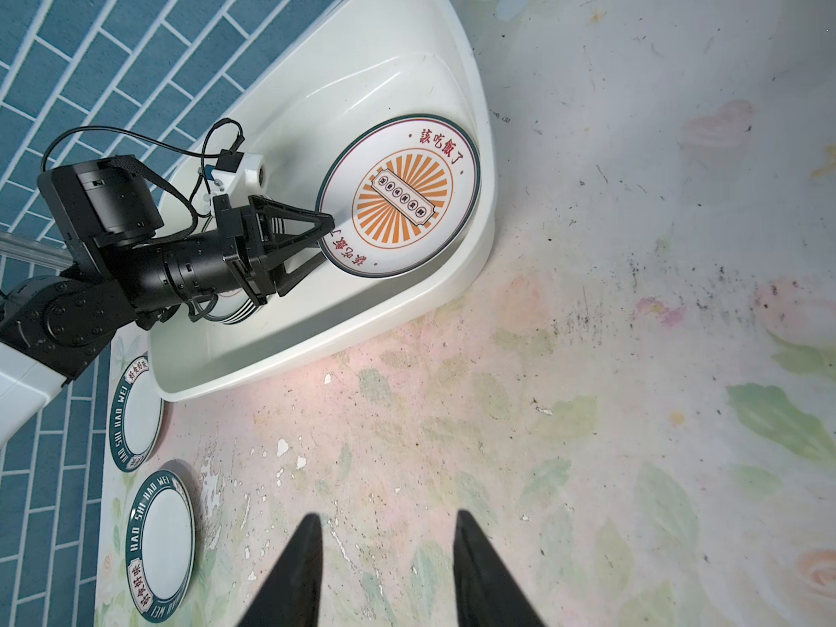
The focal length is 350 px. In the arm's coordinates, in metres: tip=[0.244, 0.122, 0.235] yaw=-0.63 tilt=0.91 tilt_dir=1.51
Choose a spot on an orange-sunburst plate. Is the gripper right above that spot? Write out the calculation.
Orange-sunburst plate: at (399, 195)
Going straight down, the gripper lands at: (542, 462)
Offset right in the picture: about -0.107 m
Offset up in the picture: about 0.249 m
Picture right, in the arm's axes = (cos(yaw), sin(yaw)) = (cos(-0.63), sin(-0.63)) = (0.808, -0.589)
Picture up, in the arm's axes = (-sin(yaw), cos(yaw)) = (0.589, 0.808)
Move = offset right * picture right + offset up * picture up = -0.107 * (0.808, -0.589) + 0.249 * (0.589, 0.808) = (0.060, 0.264) m
Target = tip + move = (0.244, 0.122) + (0.060, 0.264) = (0.304, 0.386) m
Length of the move = sqrt(0.060^2 + 0.264^2) = 0.271 m
Lined up (within 0.02 m)? 0.271 >= 0.02, so no
